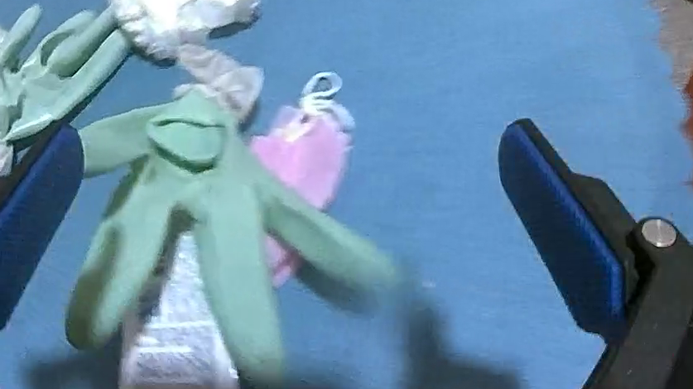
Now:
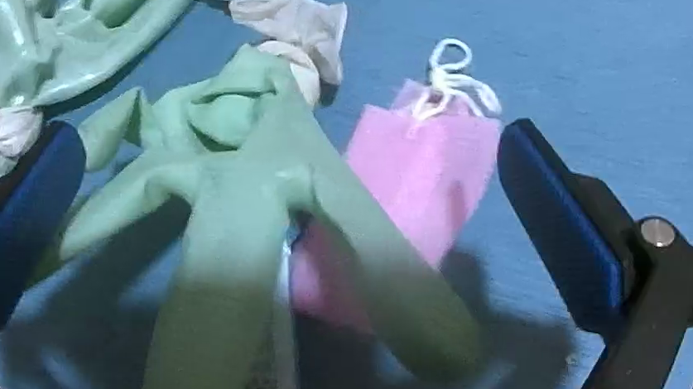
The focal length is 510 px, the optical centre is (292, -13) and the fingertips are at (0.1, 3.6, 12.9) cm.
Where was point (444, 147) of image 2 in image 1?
[306, 158]
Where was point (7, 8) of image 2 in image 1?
out of view
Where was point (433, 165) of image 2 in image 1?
[298, 172]
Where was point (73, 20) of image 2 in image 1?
[33, 73]
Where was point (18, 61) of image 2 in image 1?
out of view
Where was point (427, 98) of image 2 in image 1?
[300, 119]
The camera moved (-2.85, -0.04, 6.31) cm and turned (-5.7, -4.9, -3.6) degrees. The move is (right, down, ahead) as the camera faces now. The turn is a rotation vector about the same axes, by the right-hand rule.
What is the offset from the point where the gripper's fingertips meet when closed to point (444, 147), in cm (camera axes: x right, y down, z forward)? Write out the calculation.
Same point in image 1: (306, 158)
Lens distortion: too large to triangulate
Depth ≈ 15.3 cm
Right of the camera ≈ 4.9 cm
Down from the camera ≈ 5.2 cm
From the fingertips = (right, down, depth) − fingertips = (4.9, 5.2, 15.3) − (0.1, 3.6, 12.9) = (4.8, 1.6, 2.4) cm
Between the fingers? no
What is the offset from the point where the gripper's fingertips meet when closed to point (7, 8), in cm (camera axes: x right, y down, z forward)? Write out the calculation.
Same point in image 1: out of view, so can't triangulate
Depth ≈ 19.0 cm
Right of the camera ≈ -12.0 cm
Down from the camera ≈ 0.9 cm
From the fingertips = (right, down, depth) − fingertips = (-12.0, 0.9, 19.0) − (0.1, 3.6, 12.9) = (-12.1, -2.7, 6.1) cm
Between the fingers? no
